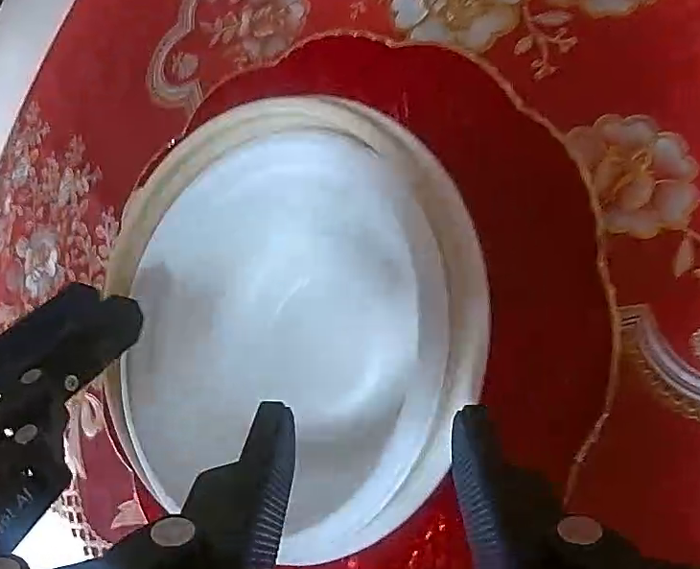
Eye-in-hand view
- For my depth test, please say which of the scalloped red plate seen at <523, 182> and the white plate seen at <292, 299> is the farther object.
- The white plate is the more distant one.
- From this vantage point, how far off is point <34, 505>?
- Close to 124 mm.
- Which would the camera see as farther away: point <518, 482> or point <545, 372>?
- Point <545, 372>, it's more distant.
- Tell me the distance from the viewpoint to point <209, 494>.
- I'd say 94 mm.
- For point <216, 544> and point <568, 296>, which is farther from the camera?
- Point <568, 296> is the farther one.
